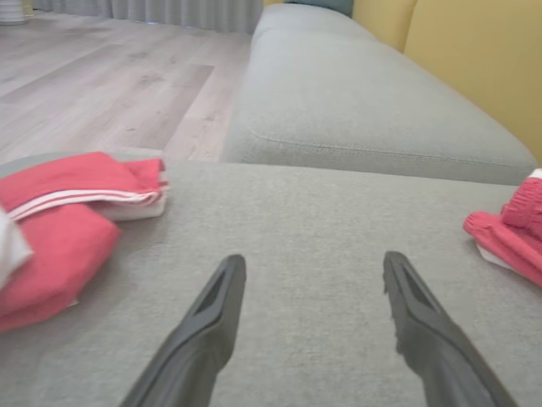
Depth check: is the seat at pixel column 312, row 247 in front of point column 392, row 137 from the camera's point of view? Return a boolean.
True

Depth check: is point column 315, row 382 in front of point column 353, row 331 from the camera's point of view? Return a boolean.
True

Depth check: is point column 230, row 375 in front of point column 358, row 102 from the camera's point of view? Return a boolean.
True

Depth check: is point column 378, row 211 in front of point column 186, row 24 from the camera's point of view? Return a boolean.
True

